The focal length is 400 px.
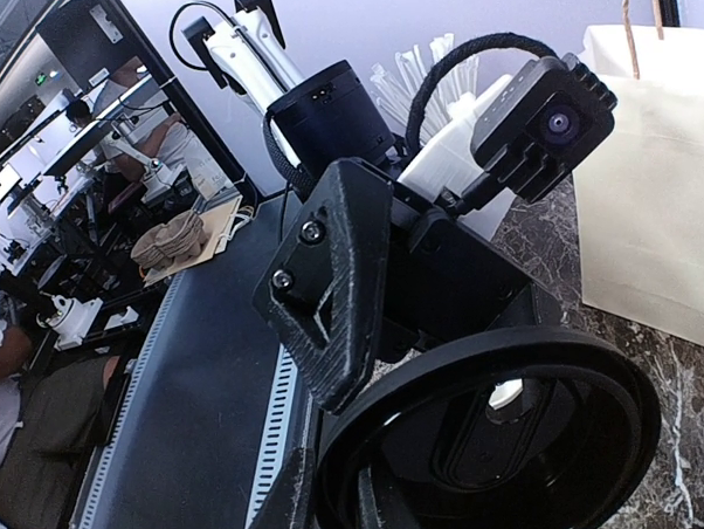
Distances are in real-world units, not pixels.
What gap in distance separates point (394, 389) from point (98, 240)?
3.811 m

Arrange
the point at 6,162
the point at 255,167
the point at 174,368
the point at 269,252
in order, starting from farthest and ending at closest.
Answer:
the point at 6,162
the point at 255,167
the point at 269,252
the point at 174,368

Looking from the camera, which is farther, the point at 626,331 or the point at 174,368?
the point at 174,368

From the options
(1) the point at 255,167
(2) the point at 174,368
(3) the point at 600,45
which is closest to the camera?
(3) the point at 600,45

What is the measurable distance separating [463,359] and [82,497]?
779 mm

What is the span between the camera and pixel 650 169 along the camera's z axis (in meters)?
0.230

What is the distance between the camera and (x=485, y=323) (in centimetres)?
16.9

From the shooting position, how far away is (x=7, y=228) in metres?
2.565

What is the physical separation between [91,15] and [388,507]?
1039 mm

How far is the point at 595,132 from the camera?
12.3 cm

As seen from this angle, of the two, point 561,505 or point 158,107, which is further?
point 158,107

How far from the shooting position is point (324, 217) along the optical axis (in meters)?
0.135

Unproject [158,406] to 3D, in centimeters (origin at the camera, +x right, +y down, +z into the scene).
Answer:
(-32.8, 24.4, 60.0)

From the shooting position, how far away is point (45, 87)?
2773mm

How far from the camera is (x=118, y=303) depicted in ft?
2.962

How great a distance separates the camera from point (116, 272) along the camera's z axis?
9.899ft

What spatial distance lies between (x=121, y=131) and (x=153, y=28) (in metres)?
0.302

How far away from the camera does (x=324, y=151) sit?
8.37 inches

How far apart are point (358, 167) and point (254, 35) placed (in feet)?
0.860

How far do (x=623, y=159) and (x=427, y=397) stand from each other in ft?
0.889

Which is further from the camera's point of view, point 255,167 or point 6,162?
point 6,162

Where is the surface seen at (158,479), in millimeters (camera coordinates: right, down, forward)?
(-285, 323, 491)

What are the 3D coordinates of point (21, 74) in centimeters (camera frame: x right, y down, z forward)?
(-302.6, -175.5, 251.2)
